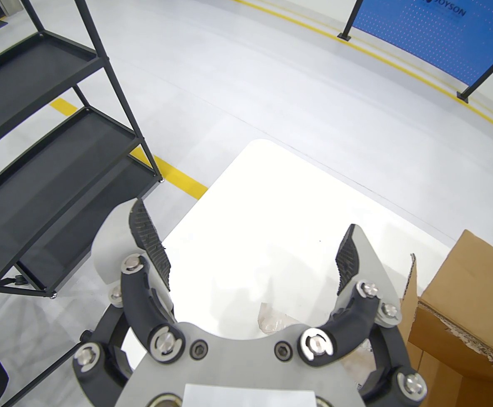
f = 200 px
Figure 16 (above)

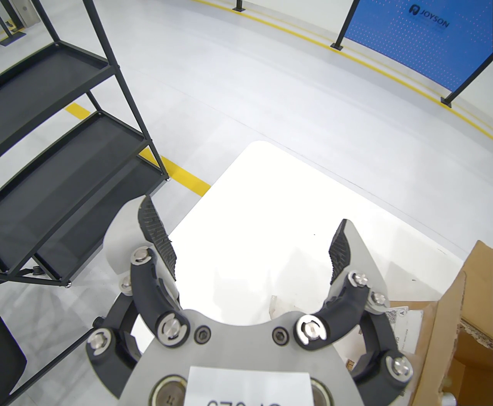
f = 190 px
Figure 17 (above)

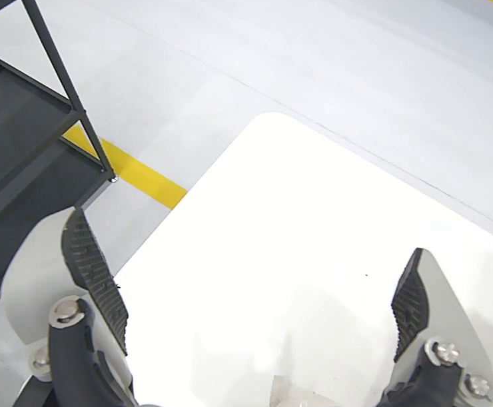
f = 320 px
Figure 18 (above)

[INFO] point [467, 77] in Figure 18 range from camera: 66 inches
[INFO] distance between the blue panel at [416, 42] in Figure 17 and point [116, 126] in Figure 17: 113 inches
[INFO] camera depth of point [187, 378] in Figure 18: 14 inches
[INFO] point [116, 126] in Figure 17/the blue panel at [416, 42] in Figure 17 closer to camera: point [116, 126] in Figure 17
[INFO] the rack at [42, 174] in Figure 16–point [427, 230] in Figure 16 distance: 81 inches
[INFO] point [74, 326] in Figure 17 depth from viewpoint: 32 inches
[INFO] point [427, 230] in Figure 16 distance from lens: 48 inches
